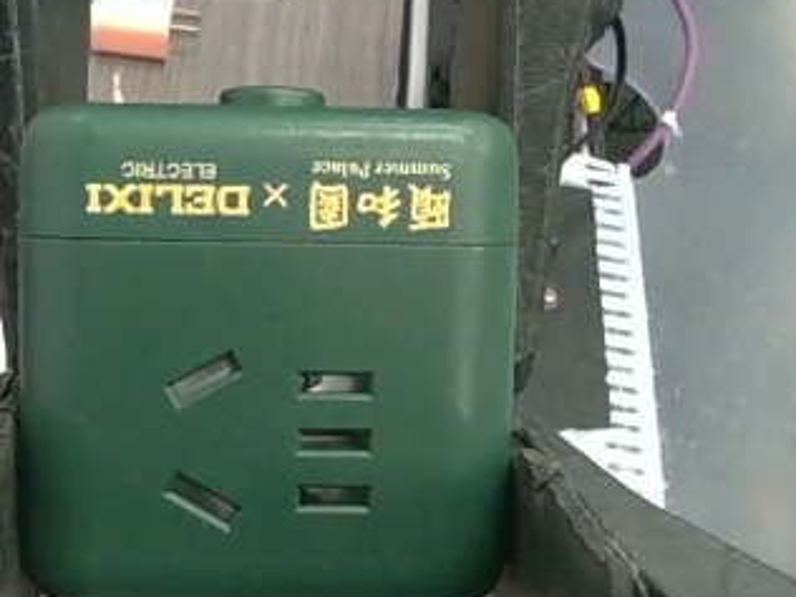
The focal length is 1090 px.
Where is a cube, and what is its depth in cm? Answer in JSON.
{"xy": [260, 363], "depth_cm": 11.9}
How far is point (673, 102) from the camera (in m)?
0.645
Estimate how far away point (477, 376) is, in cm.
12.0
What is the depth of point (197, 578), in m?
0.121
